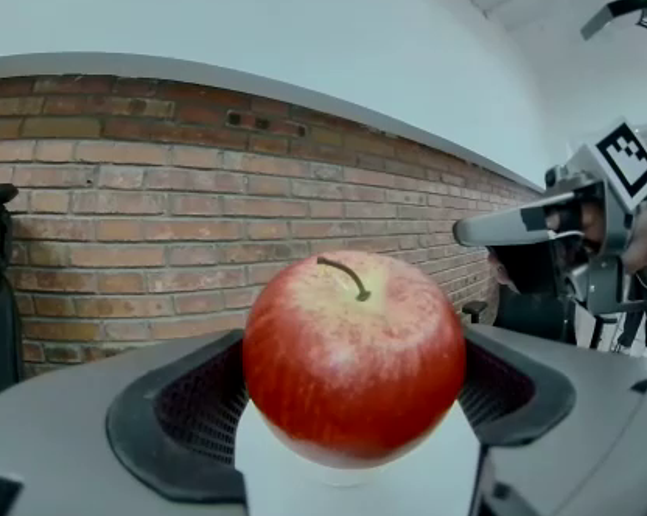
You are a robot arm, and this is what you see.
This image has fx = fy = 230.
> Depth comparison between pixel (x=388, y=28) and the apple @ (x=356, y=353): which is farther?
Pixel (x=388, y=28)
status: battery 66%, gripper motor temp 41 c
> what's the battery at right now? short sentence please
the battery is at 66%.
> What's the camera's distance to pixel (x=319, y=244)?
About 677 millimeters
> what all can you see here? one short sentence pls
there's an apple on something white, black mesh parts beside it, a grey surface, a brick wall, and a handheld device with a square marker on the right.
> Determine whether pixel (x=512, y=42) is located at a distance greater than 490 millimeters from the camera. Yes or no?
Yes
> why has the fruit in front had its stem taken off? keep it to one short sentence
it hasn't, the fruit still has a curved brown stem on top.
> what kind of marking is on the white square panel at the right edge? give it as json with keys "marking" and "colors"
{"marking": "blocky square fiducial-style pattern", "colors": ["black", "white"]}
